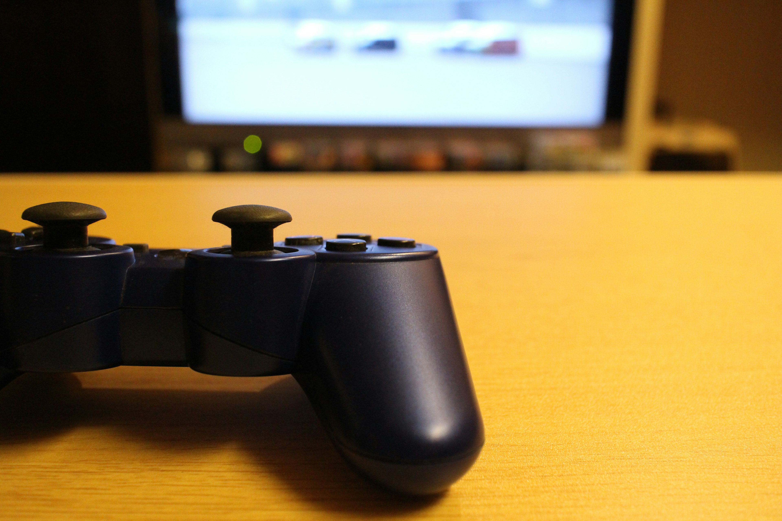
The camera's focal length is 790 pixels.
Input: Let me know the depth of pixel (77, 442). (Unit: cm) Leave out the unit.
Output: 20.3
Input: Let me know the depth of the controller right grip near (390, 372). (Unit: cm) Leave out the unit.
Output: 19.6
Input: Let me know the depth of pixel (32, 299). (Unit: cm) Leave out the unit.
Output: 19.9
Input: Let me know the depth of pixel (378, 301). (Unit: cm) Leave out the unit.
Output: 20.0
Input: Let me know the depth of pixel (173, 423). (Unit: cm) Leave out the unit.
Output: 20.8
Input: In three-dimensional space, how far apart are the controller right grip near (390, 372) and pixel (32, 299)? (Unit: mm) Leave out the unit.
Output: 92
